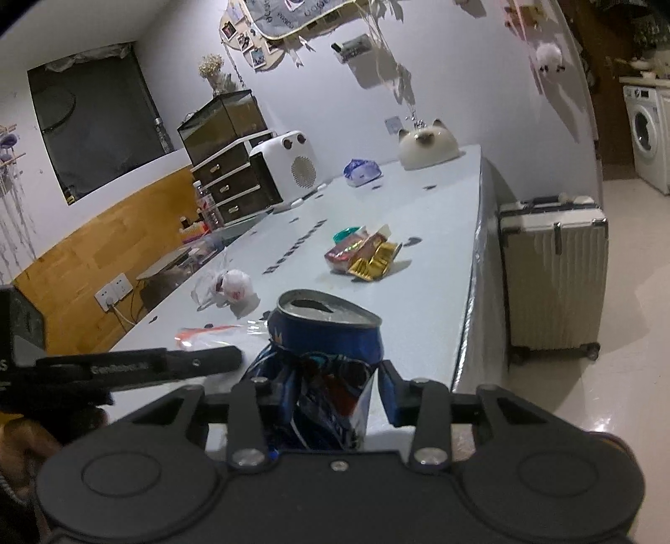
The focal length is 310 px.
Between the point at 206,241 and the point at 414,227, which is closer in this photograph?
the point at 414,227

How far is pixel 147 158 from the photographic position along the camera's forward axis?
1235 millimetres

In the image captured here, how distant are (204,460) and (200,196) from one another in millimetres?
1272

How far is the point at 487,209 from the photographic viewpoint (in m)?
0.524

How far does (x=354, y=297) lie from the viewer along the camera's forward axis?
1.179 ft

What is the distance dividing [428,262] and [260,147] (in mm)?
735

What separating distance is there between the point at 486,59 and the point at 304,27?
0.632 metres

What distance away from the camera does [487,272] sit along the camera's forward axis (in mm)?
379

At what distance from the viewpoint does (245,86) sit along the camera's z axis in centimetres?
104.6

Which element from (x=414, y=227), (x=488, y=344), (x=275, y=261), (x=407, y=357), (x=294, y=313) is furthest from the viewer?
(x=275, y=261)

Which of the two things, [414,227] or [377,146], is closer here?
[414,227]

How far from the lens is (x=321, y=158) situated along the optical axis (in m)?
1.130

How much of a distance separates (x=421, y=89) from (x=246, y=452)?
3.505ft

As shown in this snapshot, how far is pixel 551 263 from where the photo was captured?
75.7 cm

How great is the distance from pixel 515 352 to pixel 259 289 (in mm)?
943

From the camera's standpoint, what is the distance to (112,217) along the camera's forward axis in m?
1.039

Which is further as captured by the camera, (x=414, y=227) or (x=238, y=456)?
(x=414, y=227)

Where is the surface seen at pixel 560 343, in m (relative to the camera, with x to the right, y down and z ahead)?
(0.765, 0.186, 0.892)

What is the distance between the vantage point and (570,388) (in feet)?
2.671

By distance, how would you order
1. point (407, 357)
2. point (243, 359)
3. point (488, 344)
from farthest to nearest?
point (488, 344)
point (407, 357)
point (243, 359)

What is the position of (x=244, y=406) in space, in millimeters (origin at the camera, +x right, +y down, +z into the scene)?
(-27, 31, 78)

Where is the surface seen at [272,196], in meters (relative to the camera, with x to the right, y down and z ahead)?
(-0.221, -0.299, 0.945)

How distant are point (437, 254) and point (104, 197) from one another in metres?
1.354
